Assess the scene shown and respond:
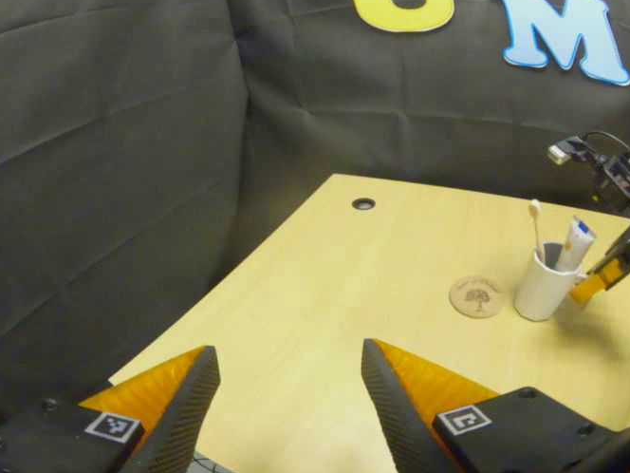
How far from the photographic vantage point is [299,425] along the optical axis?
304 millimetres

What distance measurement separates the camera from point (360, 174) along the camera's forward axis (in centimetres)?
96.7

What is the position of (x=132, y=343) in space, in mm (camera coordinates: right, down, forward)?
(-570, 406, 791)

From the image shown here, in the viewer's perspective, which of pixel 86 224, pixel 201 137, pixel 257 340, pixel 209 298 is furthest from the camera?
pixel 201 137

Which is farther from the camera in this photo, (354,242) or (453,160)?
(453,160)

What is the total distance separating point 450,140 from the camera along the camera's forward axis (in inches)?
30.59

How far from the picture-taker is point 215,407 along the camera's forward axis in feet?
1.064

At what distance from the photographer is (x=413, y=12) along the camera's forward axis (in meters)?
0.595

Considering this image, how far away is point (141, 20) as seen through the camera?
540 mm

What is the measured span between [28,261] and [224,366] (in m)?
0.554

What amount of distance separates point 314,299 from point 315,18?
899mm

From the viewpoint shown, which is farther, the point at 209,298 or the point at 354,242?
the point at 354,242

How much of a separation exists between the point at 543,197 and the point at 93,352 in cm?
141.5

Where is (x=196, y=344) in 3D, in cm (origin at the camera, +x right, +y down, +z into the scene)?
(-17.8, 19.4, 41.9)

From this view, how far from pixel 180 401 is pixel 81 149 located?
752mm

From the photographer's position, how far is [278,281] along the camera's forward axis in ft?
1.770

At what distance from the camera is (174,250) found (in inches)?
35.43

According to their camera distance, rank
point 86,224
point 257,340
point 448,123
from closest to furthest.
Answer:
point 257,340, point 86,224, point 448,123

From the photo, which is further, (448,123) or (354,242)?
(448,123)

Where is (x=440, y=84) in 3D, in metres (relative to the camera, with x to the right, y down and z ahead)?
(0.366, -0.468, 0.696)

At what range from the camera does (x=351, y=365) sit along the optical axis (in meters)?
0.378

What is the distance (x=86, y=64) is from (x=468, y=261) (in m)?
1.002

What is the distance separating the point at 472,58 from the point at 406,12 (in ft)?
0.771
